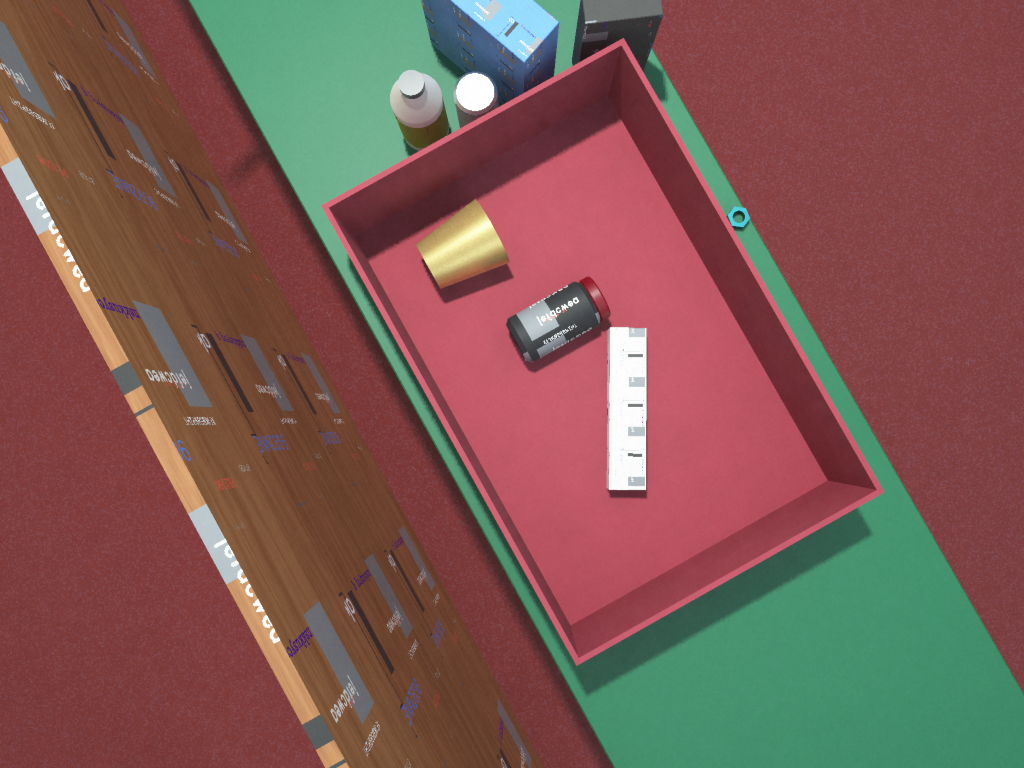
The camera sees the cup at 463,247 at a depth of 1.15 metres.
The estimated depth of the surface at 617,285 from the camera is 1.23 metres.
The surface at 786,215 sits 1.94 metres from the camera.
The camera's distance to the bottle at 419,109 comes out to 1.11 metres.
